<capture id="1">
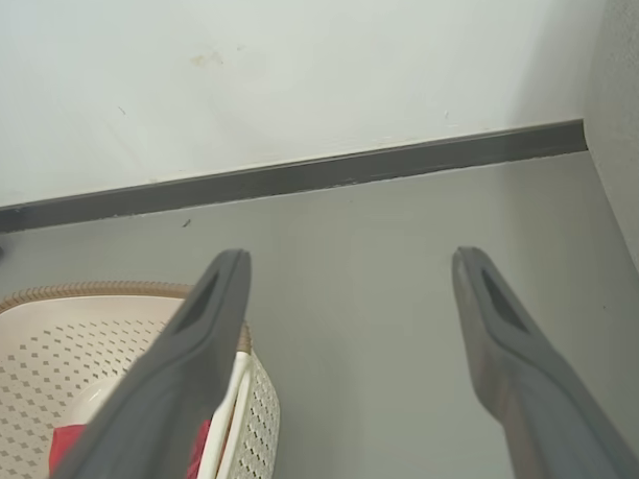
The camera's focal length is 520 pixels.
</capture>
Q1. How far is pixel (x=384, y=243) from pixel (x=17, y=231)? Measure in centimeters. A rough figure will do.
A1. Approximately 58 centimeters.

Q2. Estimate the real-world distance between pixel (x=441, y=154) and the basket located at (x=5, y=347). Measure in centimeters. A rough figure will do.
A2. Roughly 50 centimeters.

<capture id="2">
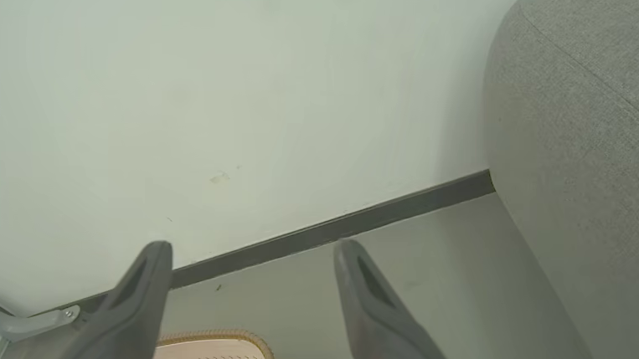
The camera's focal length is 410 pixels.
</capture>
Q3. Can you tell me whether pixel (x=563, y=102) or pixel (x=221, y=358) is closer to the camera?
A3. It looks like pixel (x=563, y=102) is nearer.

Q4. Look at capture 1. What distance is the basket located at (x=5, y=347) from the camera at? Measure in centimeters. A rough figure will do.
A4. About 51 centimeters from the camera.

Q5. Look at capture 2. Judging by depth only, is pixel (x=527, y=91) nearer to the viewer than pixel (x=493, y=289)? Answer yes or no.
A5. Yes.

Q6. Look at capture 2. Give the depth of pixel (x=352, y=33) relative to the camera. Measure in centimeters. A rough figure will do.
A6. Around 52 centimeters.

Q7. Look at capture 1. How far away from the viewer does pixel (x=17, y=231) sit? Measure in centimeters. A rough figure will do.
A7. 82 centimeters or so.

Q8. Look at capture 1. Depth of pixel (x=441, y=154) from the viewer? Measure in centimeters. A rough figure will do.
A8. 61 centimeters or so.

